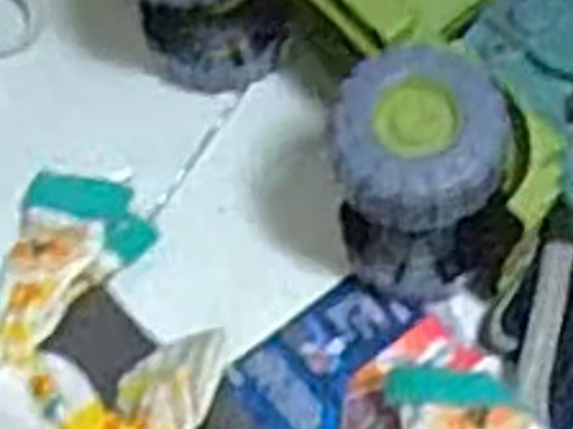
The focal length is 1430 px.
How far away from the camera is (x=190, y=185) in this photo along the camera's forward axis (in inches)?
22.52

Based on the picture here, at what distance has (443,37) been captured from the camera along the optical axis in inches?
20.16

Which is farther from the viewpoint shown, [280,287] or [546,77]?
[280,287]

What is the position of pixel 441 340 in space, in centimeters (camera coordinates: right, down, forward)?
(5.9, 4.8, 54.3)

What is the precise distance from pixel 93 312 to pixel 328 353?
0.301ft

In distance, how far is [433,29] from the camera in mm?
514

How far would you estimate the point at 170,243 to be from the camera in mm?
564

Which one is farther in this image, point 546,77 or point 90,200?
point 90,200

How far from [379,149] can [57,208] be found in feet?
0.514

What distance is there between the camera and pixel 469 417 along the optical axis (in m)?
0.499

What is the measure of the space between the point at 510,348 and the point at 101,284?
0.157m

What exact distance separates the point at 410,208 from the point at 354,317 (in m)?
0.104

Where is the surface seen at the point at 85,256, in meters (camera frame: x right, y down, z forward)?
(-0.075, 0.016, 0.555)

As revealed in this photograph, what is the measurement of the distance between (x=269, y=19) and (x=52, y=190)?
10.9 centimetres

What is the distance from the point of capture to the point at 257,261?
56.0 centimetres

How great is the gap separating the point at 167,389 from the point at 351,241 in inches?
3.51

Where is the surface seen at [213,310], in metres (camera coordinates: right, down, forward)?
(-0.027, 0.036, 0.552)

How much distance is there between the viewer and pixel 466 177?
0.459m

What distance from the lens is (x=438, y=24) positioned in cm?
51.5

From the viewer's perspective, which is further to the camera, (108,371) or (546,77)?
(108,371)

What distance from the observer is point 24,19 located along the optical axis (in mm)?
602
